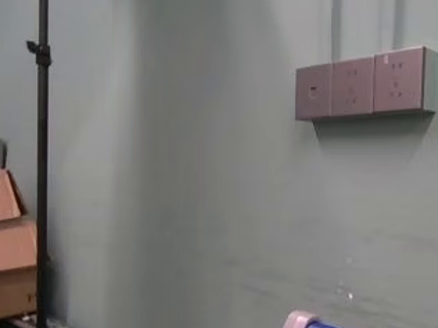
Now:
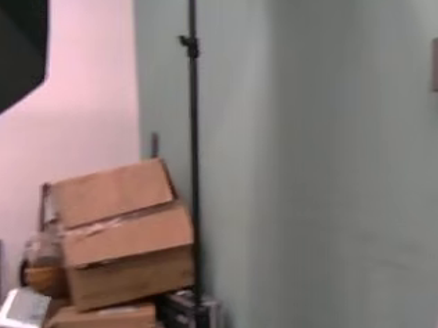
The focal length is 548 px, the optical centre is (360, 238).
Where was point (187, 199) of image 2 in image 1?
[34, 217]
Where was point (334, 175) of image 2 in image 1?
[198, 197]
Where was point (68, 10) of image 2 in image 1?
out of view
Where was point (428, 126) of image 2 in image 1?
[292, 154]
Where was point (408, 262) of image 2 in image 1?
[270, 288]
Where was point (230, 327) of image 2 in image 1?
out of view
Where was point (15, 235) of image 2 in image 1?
out of view
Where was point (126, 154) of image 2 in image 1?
out of view
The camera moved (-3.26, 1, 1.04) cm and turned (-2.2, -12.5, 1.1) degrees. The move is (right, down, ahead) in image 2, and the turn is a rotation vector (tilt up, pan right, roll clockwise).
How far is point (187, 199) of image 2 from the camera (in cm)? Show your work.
Same point in image 1: (34, 217)
Lens distortion: small
Without the rotation = (34, 217) rotated by (2.2, 12.5, -1.1) degrees = (178, 203)
Disparity in x = 178 − 187 = -9 px, too small to triangulate
Estimated depth ≈ 207.3 cm
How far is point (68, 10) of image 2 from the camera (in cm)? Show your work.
Same point in image 1: out of view, so can't triangulate
Estimated depth ≈ 239.1 cm
